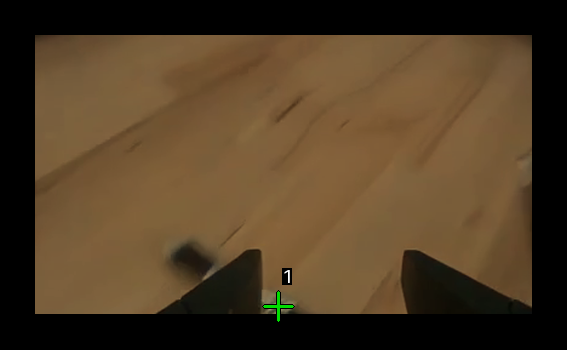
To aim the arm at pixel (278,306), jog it 2.2 centimetres left and 6.8 centimetres down.
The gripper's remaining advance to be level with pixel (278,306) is 8.0 centimetres.
